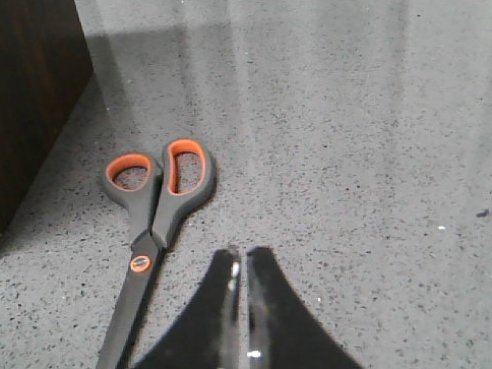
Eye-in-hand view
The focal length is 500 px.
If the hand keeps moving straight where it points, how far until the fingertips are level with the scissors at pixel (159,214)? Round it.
0.17 meters.
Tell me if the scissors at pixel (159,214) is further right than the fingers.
No.
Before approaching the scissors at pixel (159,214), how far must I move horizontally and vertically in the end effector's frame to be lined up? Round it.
Left 0.05 meters, then down 0.07 meters.
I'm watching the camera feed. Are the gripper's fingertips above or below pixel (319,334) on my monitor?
Above.
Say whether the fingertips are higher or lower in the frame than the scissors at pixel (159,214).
Lower.
